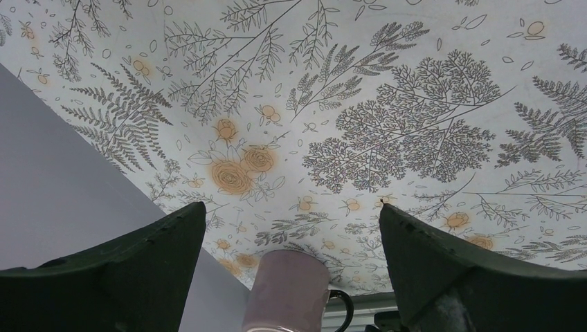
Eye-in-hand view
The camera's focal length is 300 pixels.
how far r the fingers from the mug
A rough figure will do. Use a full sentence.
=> The mug lies roughly 20 cm from the fingertips.
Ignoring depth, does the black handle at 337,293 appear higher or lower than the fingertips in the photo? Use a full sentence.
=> The black handle at 337,293 is lower in the photo.
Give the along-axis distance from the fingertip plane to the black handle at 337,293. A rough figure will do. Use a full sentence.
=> Moving straight along its axis, the tool tip reaches the level of the black handle at 337,293 after 4 cm.
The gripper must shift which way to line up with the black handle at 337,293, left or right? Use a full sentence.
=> Measured against the claw, the black handle at 337,293 lies right.
